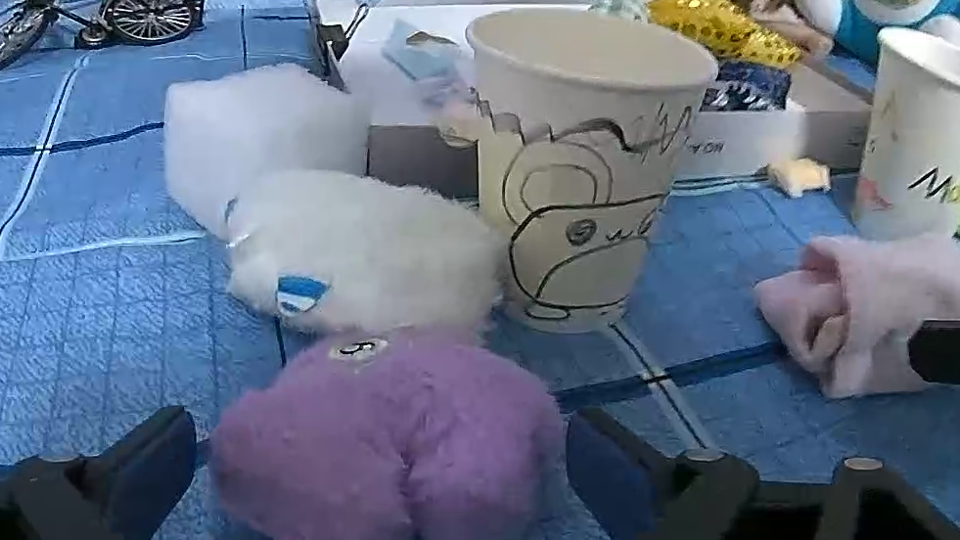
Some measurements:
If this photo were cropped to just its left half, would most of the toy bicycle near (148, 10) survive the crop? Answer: yes
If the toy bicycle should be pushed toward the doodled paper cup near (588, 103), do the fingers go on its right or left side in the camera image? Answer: left
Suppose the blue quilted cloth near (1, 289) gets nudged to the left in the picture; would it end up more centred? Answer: no
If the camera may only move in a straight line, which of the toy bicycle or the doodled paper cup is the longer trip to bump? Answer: the toy bicycle
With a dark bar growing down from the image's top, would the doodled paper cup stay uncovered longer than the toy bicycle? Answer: yes
